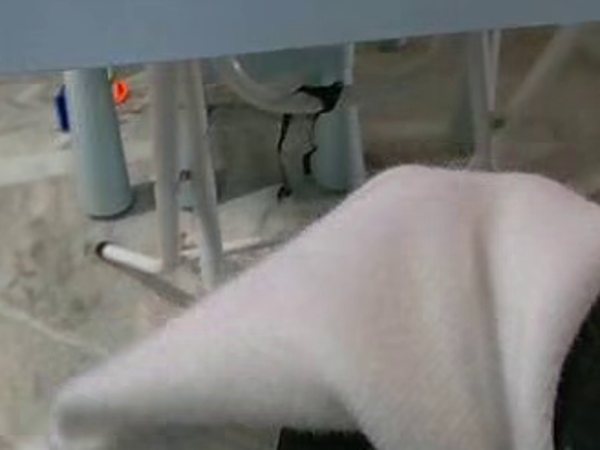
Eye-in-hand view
* **larger camera distance the point at (x=132, y=202) or the point at (x=300, y=313):** The point at (x=132, y=202).
* **the point at (x=192, y=41) camera range:** 9.5 in.
* **proximity winner the point at (x=121, y=196) vs the point at (x=46, y=357):** The point at (x=46, y=357).
* **Euclidean the point at (x=134, y=227)–the point at (x=132, y=202):** 2.6 in.
